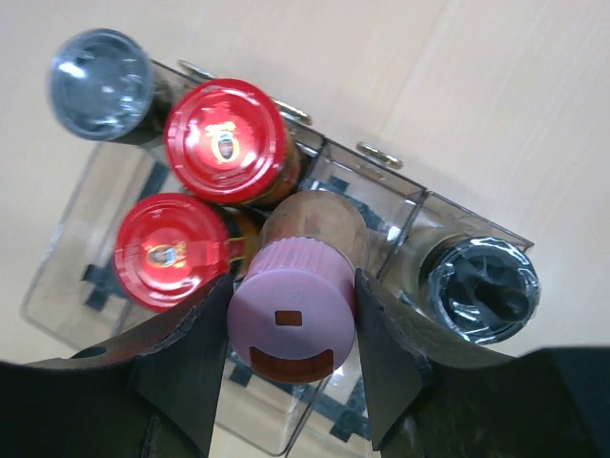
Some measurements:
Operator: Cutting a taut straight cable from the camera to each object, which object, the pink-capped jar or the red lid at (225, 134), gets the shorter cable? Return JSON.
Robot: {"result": "the pink-capped jar"}
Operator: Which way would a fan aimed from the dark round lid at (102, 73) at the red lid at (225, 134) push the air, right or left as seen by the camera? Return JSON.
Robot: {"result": "right"}
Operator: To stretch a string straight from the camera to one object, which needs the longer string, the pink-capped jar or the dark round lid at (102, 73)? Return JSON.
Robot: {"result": "the dark round lid"}
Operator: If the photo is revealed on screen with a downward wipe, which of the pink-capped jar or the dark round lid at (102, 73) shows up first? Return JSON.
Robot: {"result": "the dark round lid"}
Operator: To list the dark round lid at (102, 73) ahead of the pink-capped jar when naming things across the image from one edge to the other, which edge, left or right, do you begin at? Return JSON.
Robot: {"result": "left"}
